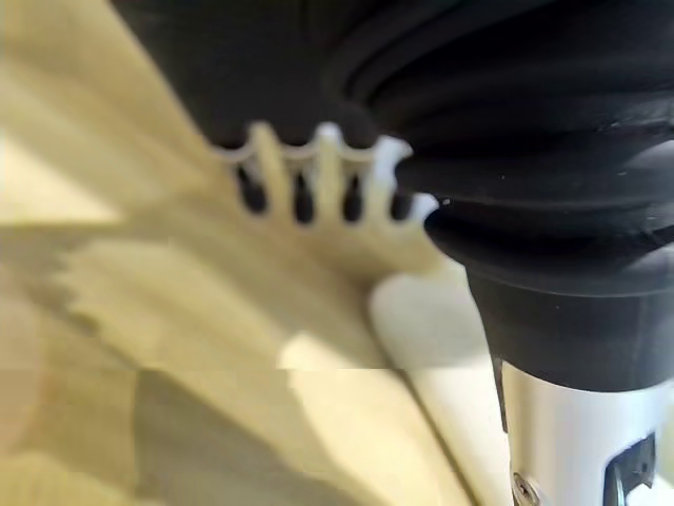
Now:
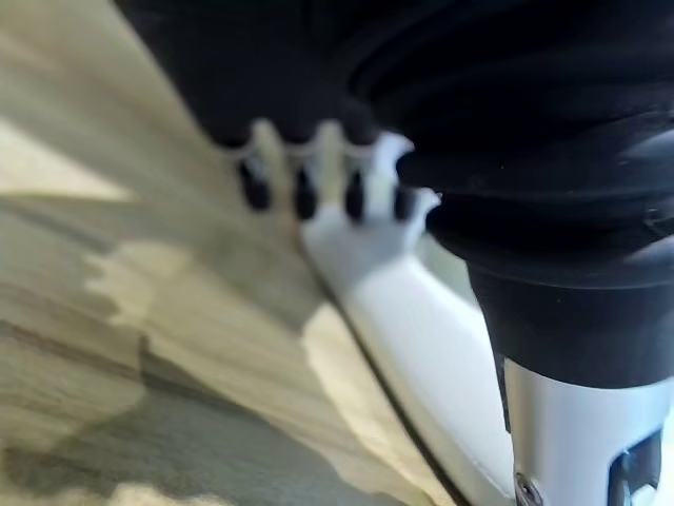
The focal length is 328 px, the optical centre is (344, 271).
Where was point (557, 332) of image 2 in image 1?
on the gripper
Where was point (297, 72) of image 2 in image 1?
on the gripper
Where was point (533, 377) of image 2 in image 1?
on the gripper
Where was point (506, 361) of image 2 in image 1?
on the gripper
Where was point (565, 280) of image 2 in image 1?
on the gripper
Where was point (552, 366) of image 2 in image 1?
on the gripper
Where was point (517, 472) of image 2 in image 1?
on the gripper
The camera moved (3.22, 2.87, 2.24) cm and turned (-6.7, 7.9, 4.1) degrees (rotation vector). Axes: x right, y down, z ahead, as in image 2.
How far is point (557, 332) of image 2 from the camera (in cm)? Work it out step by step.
In image 1: it moves with the camera, so can't triangulate
Depth by eye ≈ 7.9 cm
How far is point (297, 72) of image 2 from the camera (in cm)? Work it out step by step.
In image 1: it moves with the camera, so can't triangulate
Depth by eye ≈ 7.5 cm
